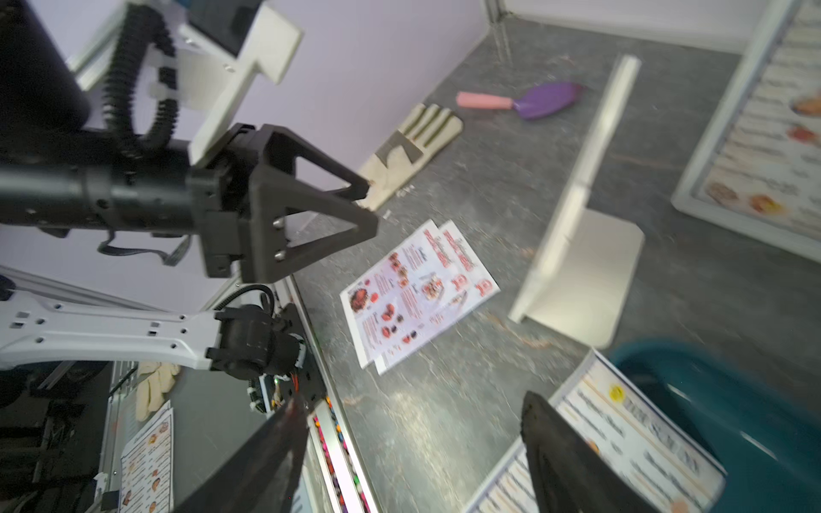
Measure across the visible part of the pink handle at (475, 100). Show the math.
Physical span ≈ 10.3 cm
Opposite edges: (456, 99), (512, 104)
Apparent span = √((512 - 456)² + (104 - 99)²) = 56 px
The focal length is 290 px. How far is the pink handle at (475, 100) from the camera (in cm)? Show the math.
Distance from the camera = focal length × physical span / apparent span = 290 × 10.3 / 56 = 53.3 cm
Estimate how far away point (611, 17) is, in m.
0.486
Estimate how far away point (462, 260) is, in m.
0.432
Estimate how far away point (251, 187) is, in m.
0.142
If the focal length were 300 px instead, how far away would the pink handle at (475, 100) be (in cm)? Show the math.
Distance from the camera = focal length × physical span / apparent span = 300 × 10.3 / 56 = 55.2 cm
